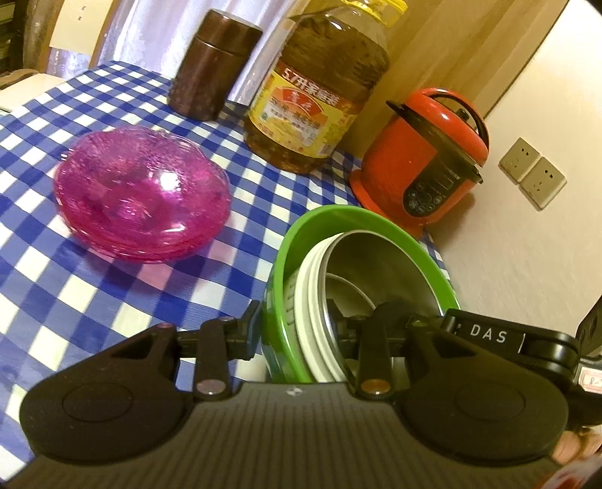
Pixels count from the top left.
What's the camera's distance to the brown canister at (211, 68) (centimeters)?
Somewhere near 39.2 cm.
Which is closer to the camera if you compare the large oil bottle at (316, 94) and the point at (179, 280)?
Should be the point at (179, 280).
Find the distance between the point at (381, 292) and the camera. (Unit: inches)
Estimated at 7.5 in.
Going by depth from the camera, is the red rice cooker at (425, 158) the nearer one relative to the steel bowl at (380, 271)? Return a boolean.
False
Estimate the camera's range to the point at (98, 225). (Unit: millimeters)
The depth is 196 mm.
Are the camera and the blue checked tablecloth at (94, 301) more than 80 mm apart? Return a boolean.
True
